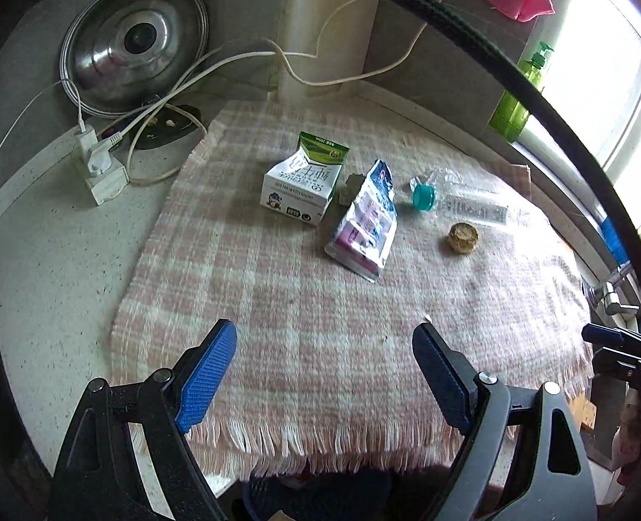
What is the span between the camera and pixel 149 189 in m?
0.257

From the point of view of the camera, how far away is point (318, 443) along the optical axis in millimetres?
153

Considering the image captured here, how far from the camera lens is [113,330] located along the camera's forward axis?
0.496ft

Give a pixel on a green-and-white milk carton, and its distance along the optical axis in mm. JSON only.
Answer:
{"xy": [302, 183], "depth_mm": 230}

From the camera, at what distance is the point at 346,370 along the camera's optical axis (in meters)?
0.181

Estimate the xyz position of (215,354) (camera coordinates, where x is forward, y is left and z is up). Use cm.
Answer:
(9.5, 4.3, -3.9)

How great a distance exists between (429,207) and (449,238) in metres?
0.045

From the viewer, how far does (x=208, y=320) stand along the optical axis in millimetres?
183

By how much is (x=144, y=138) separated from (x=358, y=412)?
444mm

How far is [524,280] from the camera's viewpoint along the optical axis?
260 mm

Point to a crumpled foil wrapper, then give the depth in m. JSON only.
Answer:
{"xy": [366, 226], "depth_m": 0.246}

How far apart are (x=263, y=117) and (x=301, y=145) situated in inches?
6.61

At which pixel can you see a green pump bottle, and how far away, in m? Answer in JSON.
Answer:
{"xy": [510, 118], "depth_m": 0.409}

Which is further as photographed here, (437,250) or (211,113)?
(211,113)

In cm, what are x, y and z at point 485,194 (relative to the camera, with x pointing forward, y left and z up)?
(32.4, -25.2, 10.1)

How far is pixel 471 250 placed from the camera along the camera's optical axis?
0.271 metres

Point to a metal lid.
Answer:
(134, 48)

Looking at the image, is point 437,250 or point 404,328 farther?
point 437,250

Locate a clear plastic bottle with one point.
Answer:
(466, 201)

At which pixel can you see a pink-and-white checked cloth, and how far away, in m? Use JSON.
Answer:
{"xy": [321, 309], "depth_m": 0.207}

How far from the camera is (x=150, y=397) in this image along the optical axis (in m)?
0.058

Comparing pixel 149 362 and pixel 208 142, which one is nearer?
pixel 149 362

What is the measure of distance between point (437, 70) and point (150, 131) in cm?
58.4
